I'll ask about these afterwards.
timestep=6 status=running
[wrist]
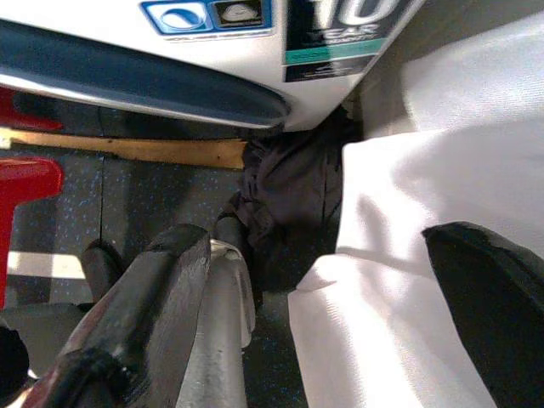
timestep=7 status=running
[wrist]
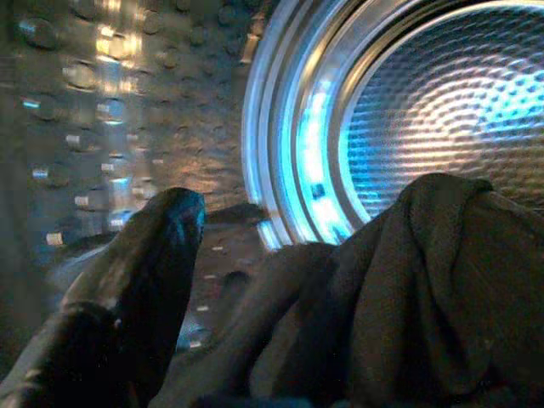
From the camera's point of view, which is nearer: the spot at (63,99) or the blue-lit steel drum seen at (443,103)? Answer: The spot at (63,99) is closest.
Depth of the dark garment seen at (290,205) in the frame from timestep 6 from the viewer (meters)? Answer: 0.589 m, roughly.
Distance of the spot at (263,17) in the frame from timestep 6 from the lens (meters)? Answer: I'd say 0.131 m.
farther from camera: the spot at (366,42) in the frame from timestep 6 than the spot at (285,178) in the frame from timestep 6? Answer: Nope
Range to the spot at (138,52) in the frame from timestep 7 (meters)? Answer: Estimated at 0.348 m.
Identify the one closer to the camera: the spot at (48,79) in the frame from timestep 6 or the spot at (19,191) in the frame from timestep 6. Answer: The spot at (48,79) in the frame from timestep 6 sits closer.
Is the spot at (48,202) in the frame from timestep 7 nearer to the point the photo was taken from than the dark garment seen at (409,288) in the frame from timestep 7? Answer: Nope
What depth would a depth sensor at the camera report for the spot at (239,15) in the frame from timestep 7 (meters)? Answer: Depth: 0.415 m.
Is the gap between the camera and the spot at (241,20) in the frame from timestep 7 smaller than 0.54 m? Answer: Yep
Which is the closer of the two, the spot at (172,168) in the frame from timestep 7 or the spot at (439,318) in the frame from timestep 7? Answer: Closer: the spot at (439,318) in the frame from timestep 7
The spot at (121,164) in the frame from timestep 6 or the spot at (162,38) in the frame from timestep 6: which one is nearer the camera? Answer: Closer: the spot at (162,38) in the frame from timestep 6
